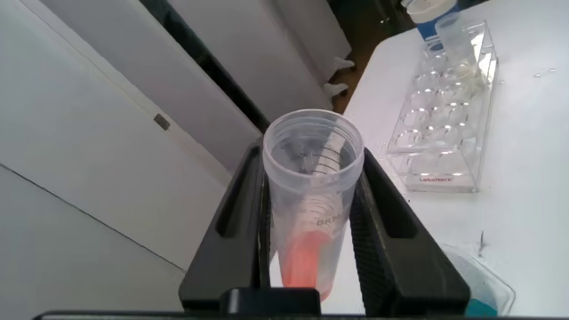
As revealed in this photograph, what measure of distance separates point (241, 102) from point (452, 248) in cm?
142.4

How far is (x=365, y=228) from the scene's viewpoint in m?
0.090

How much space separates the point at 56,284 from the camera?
834mm

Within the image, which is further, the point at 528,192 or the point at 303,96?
the point at 303,96

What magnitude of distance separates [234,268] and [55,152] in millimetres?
944

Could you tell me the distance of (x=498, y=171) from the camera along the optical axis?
0.314 metres

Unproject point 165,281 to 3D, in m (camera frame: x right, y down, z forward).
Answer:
(-0.414, 0.448, 1.044)

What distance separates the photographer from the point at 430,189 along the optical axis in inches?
13.46

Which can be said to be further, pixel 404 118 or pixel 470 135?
pixel 404 118

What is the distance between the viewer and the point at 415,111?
0.368 metres

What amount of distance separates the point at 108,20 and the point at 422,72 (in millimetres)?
888

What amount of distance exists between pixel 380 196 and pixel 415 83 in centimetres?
36.7

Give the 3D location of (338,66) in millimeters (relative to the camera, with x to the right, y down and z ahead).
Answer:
(458, -717, 2220)

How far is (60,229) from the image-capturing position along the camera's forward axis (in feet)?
2.788

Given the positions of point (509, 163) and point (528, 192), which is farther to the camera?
point (509, 163)

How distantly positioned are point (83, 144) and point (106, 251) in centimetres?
36.8

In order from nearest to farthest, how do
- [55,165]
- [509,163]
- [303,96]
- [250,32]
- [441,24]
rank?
[509,163] < [441,24] < [55,165] < [250,32] < [303,96]

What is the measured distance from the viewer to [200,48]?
1409 millimetres

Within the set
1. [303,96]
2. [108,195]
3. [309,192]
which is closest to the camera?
[309,192]

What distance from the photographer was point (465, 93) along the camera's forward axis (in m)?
0.334

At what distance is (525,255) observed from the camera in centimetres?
25.2

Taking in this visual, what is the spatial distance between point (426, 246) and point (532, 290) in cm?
24.9

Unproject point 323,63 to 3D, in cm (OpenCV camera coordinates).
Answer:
(33.2, -71.8, 216.2)
